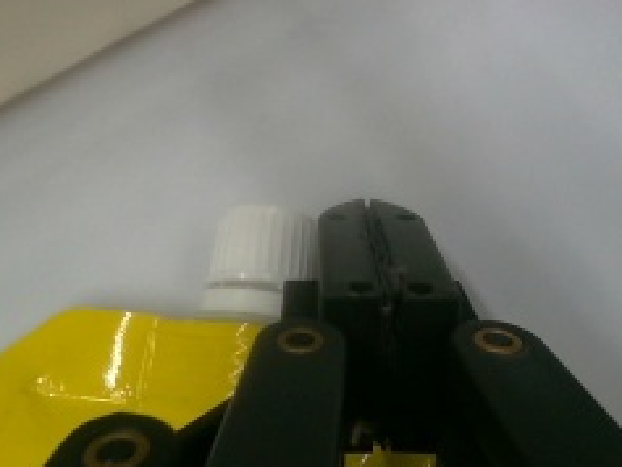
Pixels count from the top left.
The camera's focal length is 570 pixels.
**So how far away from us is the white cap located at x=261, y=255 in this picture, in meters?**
Estimated at 0.093 meters.

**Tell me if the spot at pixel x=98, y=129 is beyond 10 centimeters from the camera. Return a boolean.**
True

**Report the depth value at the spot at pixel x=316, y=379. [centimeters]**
It's roughly 6.4 centimeters from the lens.

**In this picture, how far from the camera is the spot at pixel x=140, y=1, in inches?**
5.0 inches or so.

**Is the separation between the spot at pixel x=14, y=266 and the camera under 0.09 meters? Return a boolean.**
False

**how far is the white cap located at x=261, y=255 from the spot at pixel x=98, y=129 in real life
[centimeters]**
Somewhere around 6.2 centimeters.

